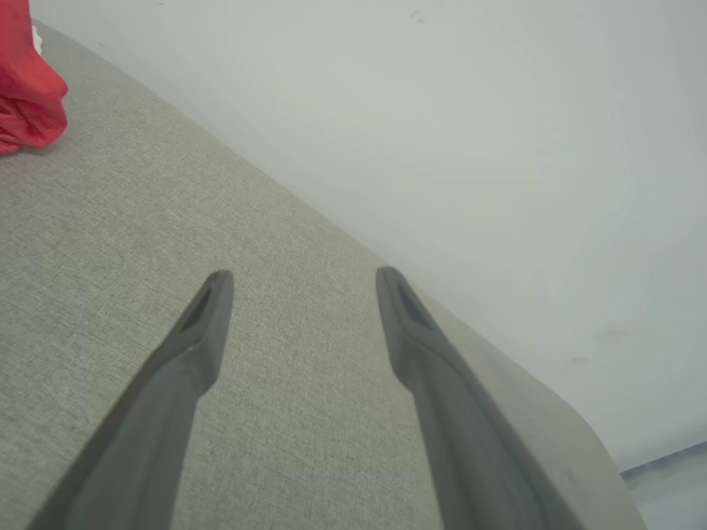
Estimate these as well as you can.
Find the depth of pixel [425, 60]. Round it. About 53 centimetres.
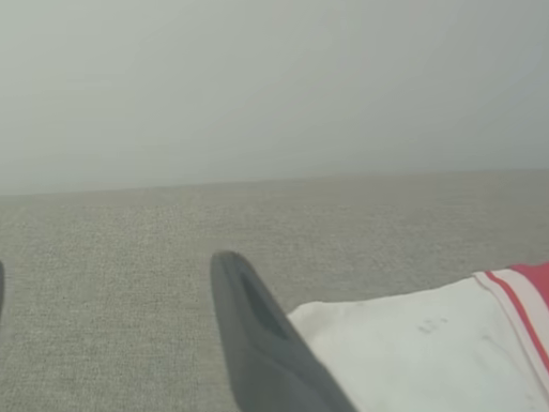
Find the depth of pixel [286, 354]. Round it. About 8 centimetres.
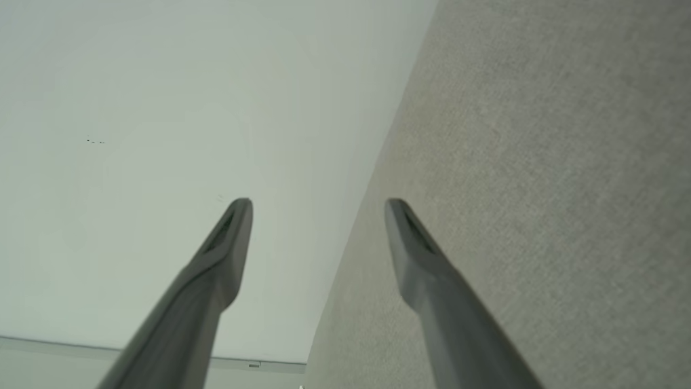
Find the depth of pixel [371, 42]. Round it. About 57 centimetres.
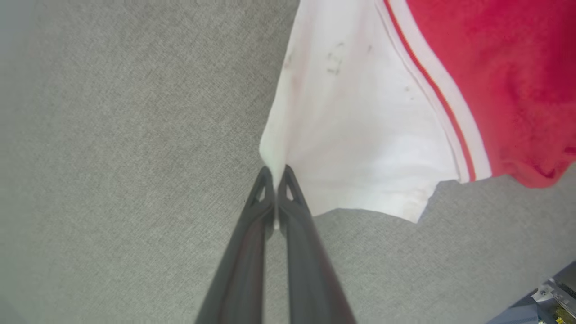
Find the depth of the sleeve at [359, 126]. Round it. About 14 centimetres.
